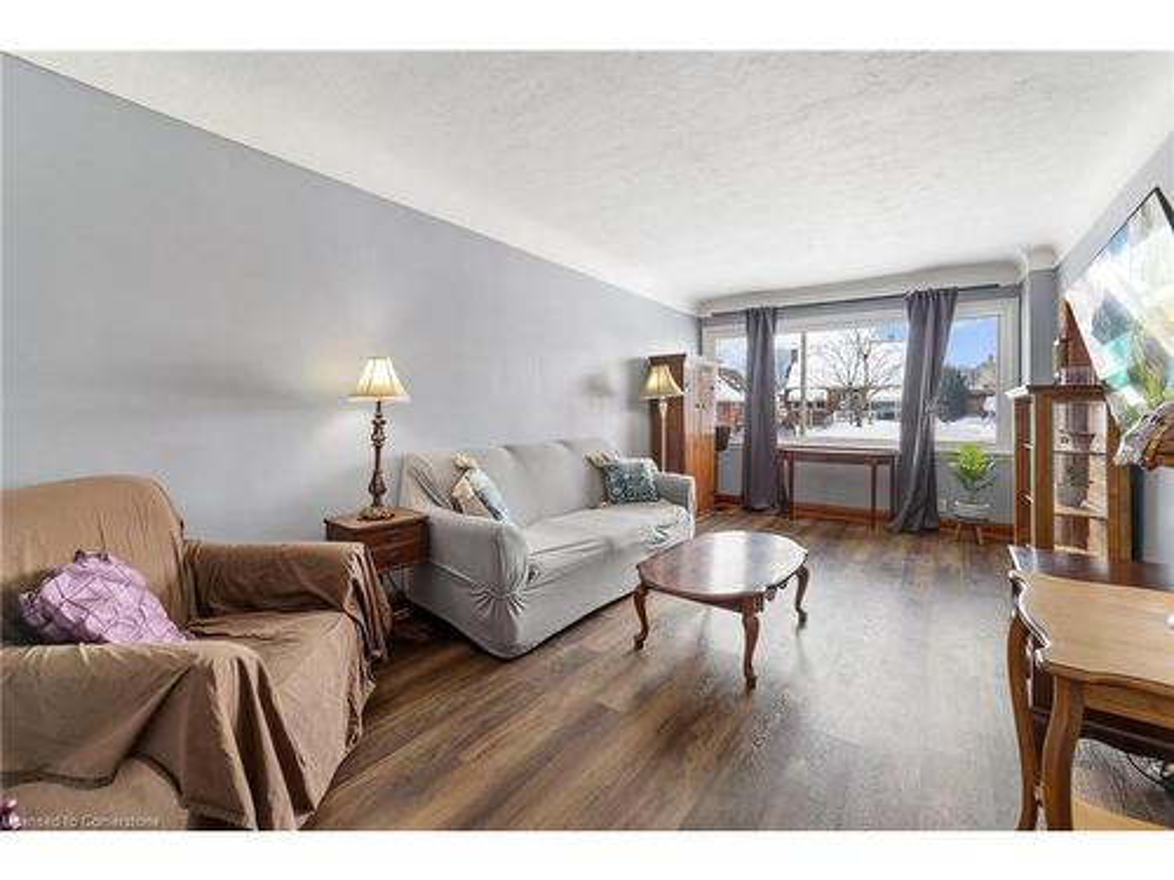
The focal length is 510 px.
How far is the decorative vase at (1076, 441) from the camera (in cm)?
261.1
